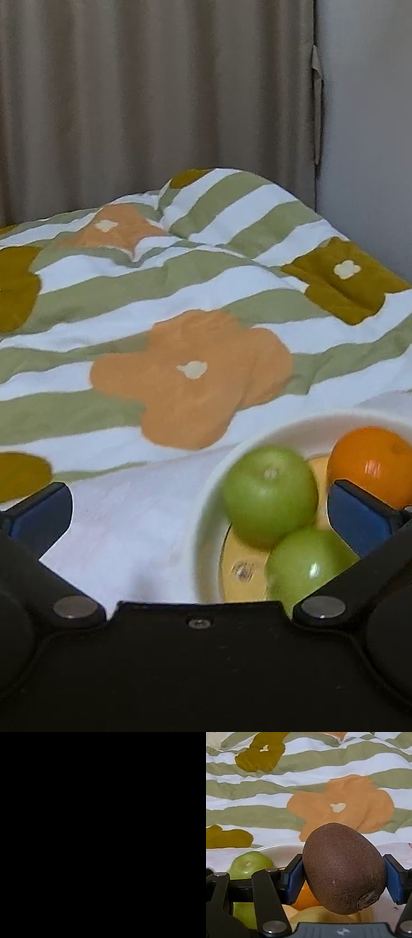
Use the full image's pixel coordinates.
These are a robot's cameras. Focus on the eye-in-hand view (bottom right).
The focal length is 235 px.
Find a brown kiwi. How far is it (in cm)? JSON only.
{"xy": [344, 868], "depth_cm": 11.4}
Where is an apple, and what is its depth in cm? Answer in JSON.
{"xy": [250, 863], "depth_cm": 23.0}
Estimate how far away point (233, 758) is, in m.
0.89
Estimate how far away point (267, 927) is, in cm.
5.8
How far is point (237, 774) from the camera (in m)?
0.83
